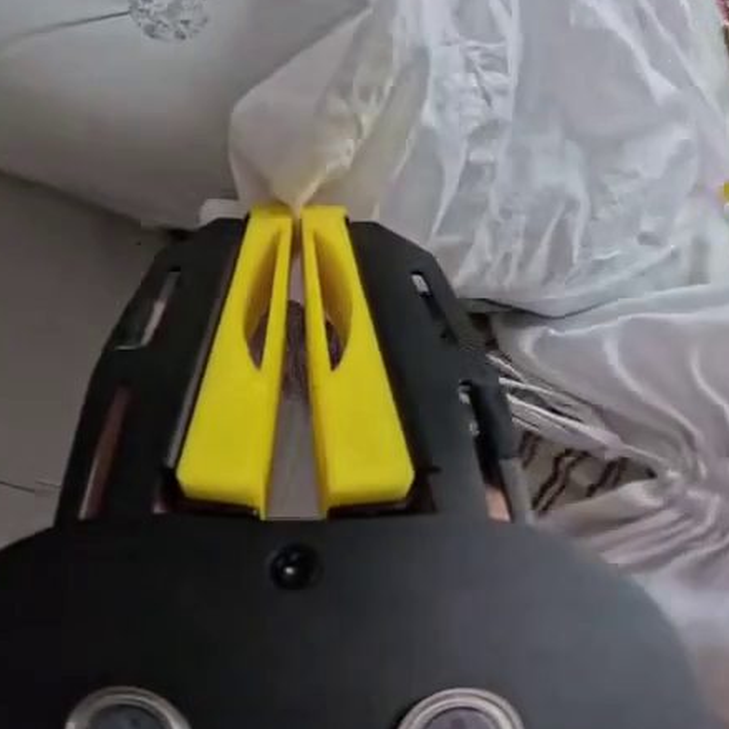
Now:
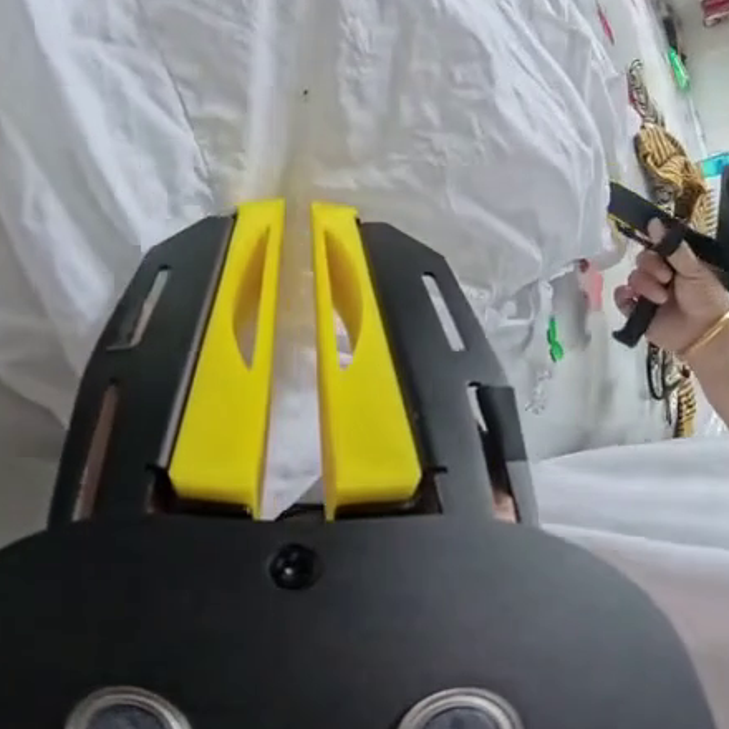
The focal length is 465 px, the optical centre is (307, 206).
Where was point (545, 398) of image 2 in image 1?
[645, 231]
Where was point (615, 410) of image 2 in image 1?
[710, 273]
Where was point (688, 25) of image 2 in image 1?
out of view
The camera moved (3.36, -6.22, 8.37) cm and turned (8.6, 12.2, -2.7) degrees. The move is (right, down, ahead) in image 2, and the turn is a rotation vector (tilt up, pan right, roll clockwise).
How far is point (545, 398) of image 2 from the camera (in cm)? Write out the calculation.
Same point in image 1: (645, 231)
Lens distortion: too large to triangulate
Depth by eye ~ 33.7 cm
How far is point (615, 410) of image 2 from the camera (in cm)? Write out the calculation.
Same point in image 1: (710, 273)
Lens distortion: too large to triangulate
Depth by eye ~ 46.5 cm
